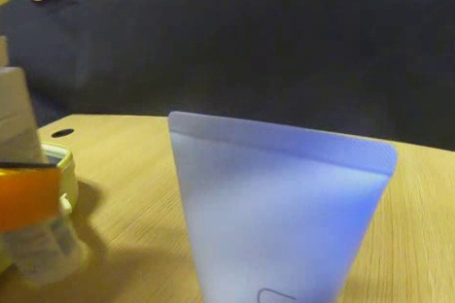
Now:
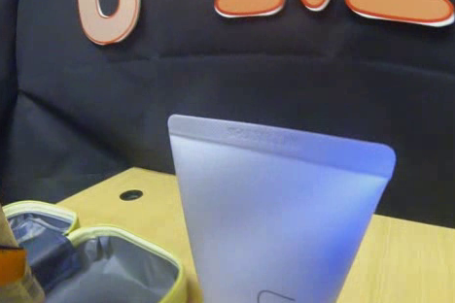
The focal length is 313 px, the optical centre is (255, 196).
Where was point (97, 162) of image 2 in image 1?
[39, 114]
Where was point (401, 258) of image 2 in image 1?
hidden
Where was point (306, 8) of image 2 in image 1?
out of view
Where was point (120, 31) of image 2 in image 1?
out of view
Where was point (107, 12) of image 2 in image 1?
out of view
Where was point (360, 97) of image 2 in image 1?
[268, 5]
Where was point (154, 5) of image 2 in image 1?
out of view
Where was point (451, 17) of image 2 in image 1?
out of view
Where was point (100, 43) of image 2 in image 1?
out of view
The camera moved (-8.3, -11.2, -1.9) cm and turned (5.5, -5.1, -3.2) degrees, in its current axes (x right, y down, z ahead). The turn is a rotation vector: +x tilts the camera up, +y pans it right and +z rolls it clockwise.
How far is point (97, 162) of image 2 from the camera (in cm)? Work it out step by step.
In image 1: (39, 114)
Lens distortion: too large to triangulate
Estimated depth ≈ 77.2 cm
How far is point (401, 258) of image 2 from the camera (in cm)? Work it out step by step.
In image 1: hidden, so can't triangulate
Estimated depth ≈ 42.6 cm
